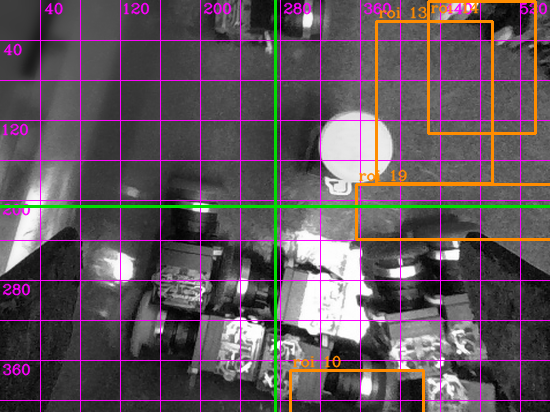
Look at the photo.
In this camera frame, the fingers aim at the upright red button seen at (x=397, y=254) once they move down.
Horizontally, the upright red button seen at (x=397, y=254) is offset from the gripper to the right.
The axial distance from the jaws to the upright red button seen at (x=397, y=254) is 112mm.
